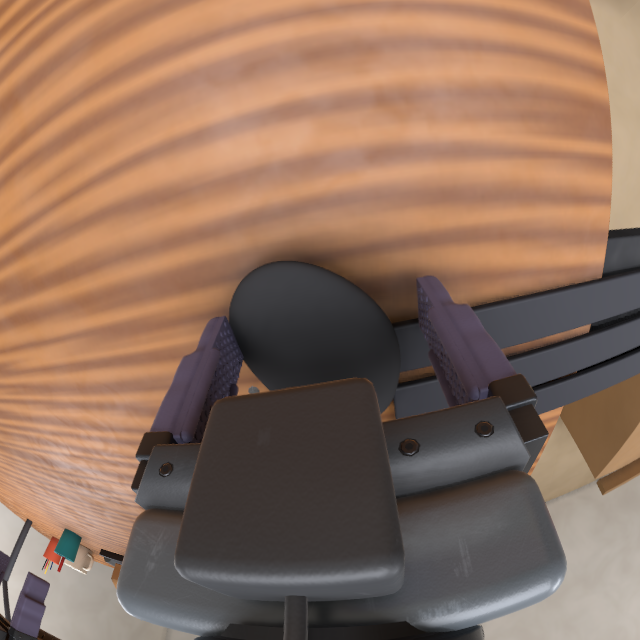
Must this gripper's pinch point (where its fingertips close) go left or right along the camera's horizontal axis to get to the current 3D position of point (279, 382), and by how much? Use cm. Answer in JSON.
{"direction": "left", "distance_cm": 2.4}

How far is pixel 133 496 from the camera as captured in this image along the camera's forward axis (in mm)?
335

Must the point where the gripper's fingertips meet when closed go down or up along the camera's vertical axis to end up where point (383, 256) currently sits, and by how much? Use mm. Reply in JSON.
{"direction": "up", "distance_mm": 33}

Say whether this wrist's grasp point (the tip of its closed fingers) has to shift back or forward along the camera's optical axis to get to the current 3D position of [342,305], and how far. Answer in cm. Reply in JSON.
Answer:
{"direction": "back", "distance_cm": 2.3}

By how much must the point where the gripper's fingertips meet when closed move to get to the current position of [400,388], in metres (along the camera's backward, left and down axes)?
(-0.038, -0.049, 0.044)

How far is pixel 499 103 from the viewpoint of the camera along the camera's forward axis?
0.373 ft

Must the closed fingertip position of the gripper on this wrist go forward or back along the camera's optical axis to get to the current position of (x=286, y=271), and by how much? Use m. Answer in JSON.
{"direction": "back", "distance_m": 0.024}

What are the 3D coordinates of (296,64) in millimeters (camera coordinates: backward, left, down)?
(-111, 11, -115)

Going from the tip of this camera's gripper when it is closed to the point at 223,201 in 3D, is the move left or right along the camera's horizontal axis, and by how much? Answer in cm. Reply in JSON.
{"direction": "left", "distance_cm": 5.0}

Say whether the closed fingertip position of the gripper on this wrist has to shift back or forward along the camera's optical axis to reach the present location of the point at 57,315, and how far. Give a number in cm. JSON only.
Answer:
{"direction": "forward", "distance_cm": 2.5}

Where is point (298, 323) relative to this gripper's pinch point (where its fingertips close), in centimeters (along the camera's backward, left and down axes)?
(1.9, 1.1, 0.2)

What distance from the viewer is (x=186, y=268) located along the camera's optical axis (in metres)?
0.165

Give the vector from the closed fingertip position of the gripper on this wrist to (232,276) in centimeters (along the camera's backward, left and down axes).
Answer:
(-1.0, 5.0, -2.4)

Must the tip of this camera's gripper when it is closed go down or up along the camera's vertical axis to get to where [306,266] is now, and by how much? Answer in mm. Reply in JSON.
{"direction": "up", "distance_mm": 23}

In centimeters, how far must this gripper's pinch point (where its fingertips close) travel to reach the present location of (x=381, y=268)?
4.1

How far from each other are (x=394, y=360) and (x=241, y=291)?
8.2 cm

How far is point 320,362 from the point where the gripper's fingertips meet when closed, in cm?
2.2

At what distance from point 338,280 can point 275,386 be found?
7.6cm

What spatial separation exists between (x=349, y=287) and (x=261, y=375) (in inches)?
2.91

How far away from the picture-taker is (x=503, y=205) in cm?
14.2
